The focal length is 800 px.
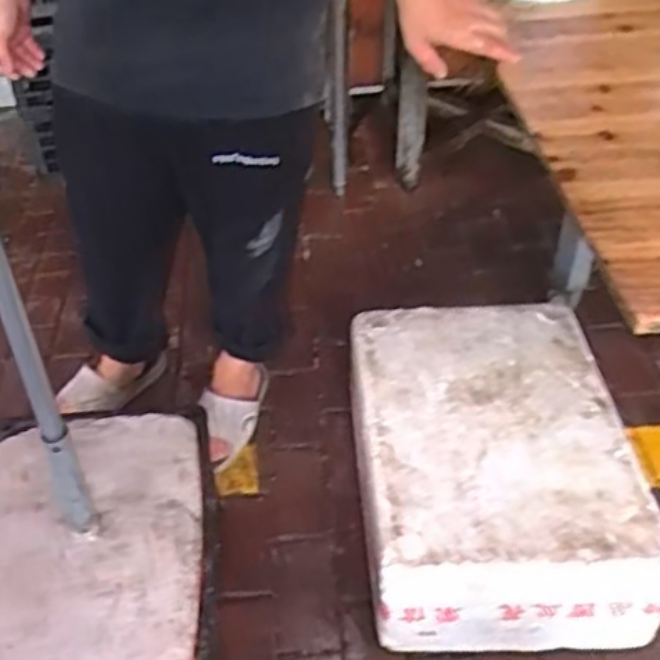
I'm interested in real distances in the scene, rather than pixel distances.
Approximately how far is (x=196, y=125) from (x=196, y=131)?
11 mm

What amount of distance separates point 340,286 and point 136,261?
0.712 m

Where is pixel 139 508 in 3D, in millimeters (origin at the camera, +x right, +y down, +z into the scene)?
(-291, 270, 1212)

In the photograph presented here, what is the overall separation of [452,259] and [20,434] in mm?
1152

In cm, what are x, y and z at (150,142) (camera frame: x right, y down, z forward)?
(-26.0, -27.3, 112.4)

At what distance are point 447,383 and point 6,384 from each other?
1.008 meters

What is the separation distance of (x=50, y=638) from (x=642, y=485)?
0.874 metres

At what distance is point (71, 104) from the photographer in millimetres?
1081

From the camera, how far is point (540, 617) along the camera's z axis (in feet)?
4.122

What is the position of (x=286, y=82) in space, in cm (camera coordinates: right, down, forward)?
(-5.9, -33.6, 106.1)

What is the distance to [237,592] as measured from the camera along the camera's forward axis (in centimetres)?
142.1

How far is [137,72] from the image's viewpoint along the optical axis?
99.8 cm

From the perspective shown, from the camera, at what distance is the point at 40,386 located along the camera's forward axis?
3.158ft

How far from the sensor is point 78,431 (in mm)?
1267

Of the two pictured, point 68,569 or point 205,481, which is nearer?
point 68,569

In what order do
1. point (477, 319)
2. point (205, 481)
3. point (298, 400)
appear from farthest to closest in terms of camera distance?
point (298, 400)
point (477, 319)
point (205, 481)

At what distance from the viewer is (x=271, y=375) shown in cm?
171.5

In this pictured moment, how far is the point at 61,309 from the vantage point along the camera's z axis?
1.945 m

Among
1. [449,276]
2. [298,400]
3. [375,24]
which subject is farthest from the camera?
[375,24]

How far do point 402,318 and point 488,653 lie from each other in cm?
57.8

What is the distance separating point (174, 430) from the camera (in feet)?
4.104

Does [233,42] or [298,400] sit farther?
[298,400]

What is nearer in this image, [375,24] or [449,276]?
[449,276]
